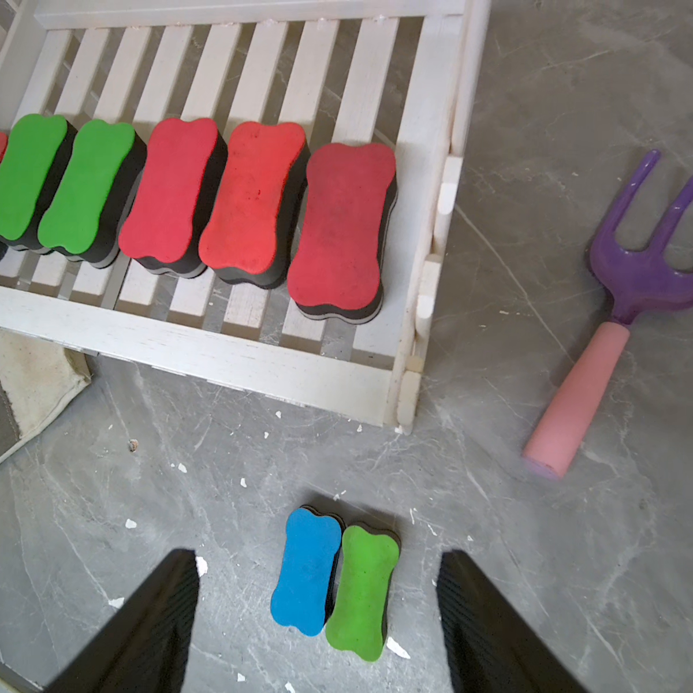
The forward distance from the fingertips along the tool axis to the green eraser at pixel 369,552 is 11.0 centimetres.
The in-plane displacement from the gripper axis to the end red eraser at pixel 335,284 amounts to 0.9 centimetres right and 3.9 centimetres up.
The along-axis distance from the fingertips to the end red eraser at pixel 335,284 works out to 9.0 centimetres.
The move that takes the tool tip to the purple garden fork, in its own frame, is 22.1 centimetres right, 0.7 centimetres up and 19.1 centimetres forward.
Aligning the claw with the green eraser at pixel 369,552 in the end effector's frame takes 3.8 centimetres right and 13.7 centimetres down.
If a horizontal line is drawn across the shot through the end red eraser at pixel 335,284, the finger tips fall below it.
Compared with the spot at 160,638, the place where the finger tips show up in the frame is higher.
